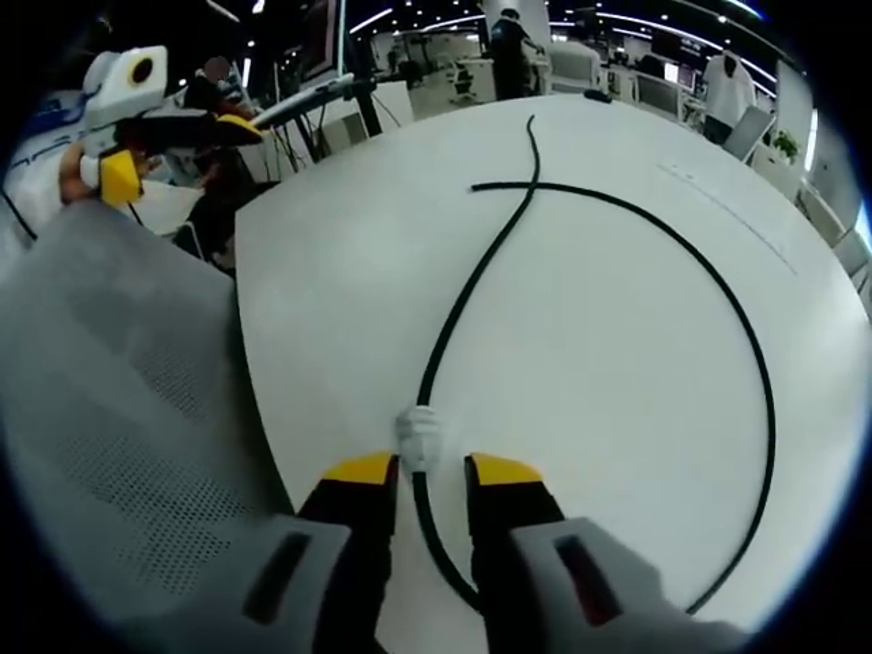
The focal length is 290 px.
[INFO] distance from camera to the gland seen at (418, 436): 13.6 centimetres
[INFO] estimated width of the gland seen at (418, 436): 2.3 centimetres
